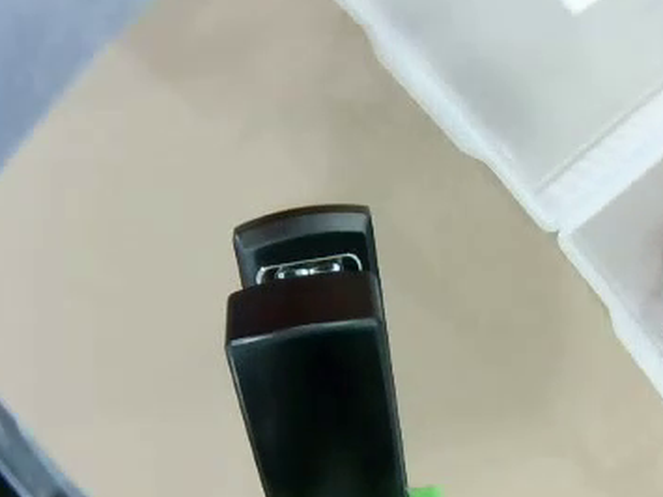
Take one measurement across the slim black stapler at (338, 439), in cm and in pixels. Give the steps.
Physical size ≈ 2.6 cm
Endpoints: (253, 452), (401, 430)
Size in the image = √((401 − 253)² + (452 − 430)²) = 150 px
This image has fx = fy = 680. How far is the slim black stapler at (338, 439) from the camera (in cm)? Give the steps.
Distance = focal length × physical size ÷ size in the image = 680 × 2.6 ÷ 150 = 11.8 cm
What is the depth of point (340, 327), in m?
0.11
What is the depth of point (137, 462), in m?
0.55
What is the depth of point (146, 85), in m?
0.45
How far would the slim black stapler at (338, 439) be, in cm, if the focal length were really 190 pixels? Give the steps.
Distance = focal length × physical size ÷ size in the image = 190 × 2.6 ÷ 150 = 3.3 cm
